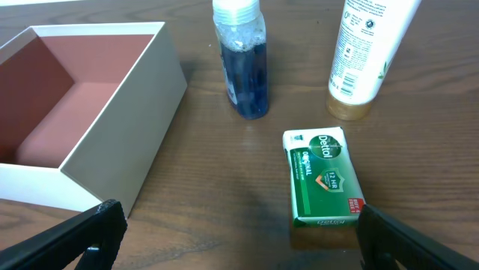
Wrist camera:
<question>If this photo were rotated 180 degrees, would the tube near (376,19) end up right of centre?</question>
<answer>No.</answer>
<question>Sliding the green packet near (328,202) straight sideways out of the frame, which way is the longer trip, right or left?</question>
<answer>Left.</answer>
